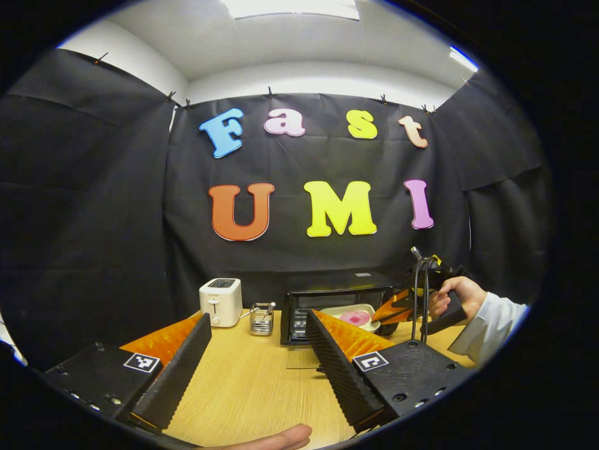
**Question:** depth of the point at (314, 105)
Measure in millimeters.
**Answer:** It's about 990 millimeters away.

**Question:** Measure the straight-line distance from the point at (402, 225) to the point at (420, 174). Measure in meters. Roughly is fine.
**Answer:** Roughly 0.37 meters in a straight line.

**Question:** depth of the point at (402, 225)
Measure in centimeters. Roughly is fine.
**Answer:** Around 91 centimeters.

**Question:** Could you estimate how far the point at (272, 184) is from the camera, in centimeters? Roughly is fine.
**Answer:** It's roughly 93 centimeters from the lens.

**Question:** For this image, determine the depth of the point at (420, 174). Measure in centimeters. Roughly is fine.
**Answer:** It's roughly 96 centimeters from the lens.

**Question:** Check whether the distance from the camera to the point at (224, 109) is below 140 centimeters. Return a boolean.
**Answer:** true

